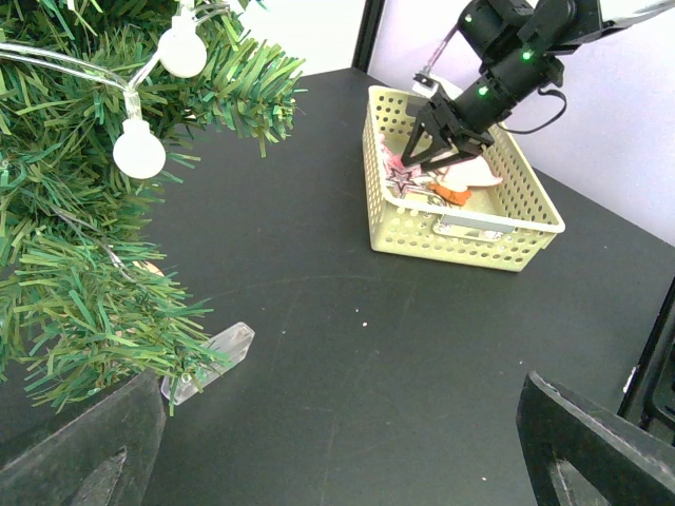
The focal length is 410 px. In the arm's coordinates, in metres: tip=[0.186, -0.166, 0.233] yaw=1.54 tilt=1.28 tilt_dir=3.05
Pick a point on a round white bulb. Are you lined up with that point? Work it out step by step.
Round white bulb: pixel (139, 153)
Where the gripper would land if lowered straight down: below the picture
Error right in the picture ≈ -0.069 m
Error up in the picture ≈ 0.071 m
Picture right, in the arm's axes = (cos(yaw), sin(yaw)) = (cos(1.54), sin(1.54)) = (0.031, 1.000)
Picture up, in the arm's axes = (-sin(yaw), cos(yaw)) = (-1.000, 0.031)
Move = error right × picture right + error up × picture up = -0.069 × (0.031, 1.000) + 0.071 × (-1.000, 0.031) = (-0.073, -0.067) m
Target = tip + move = (0.186, -0.166) + (-0.073, -0.067) = (0.113, -0.233) m
Distance to move = √((-0.073)² + (-0.067)²) = 0.099 m
Lined up (within 0.02 m)? 0.099 ≥ 0.02, so no
